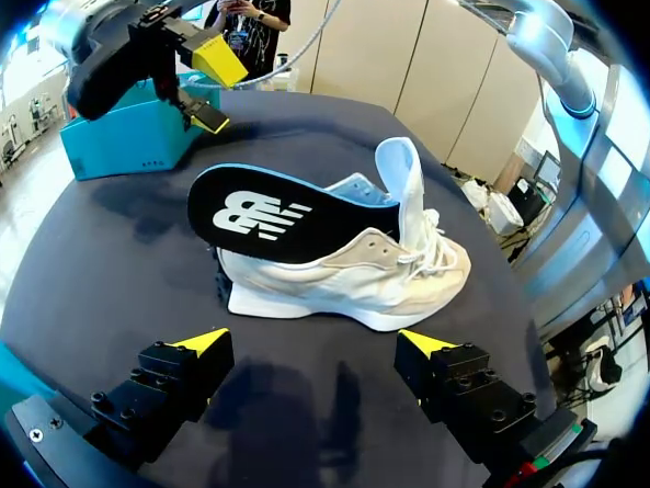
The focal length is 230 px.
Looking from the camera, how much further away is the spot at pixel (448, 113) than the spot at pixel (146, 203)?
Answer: 61.2 in.
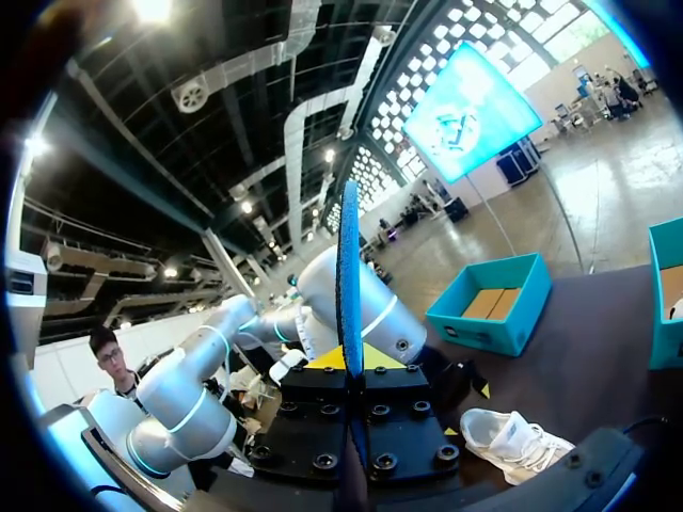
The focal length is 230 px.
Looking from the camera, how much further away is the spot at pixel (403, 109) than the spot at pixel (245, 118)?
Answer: 56.1 in.
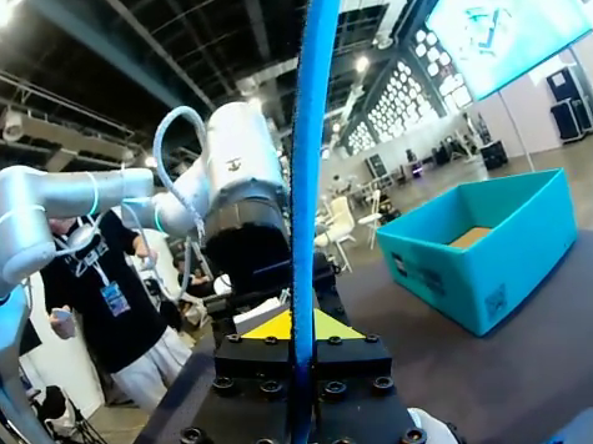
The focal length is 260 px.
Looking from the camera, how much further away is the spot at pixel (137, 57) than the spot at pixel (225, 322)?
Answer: 136.0 in.
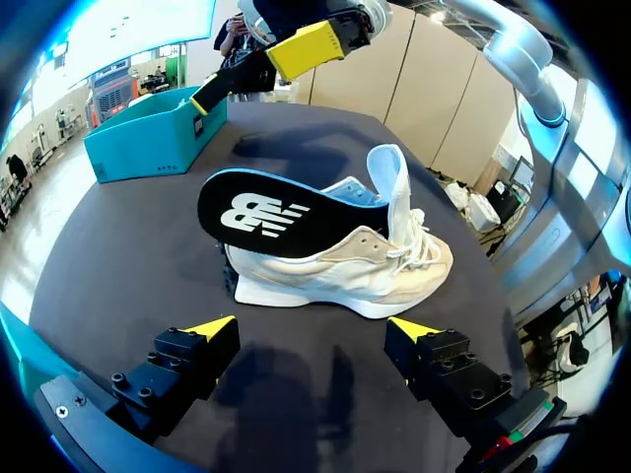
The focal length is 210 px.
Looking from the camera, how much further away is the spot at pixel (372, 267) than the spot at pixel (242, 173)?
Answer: 2.7 in.
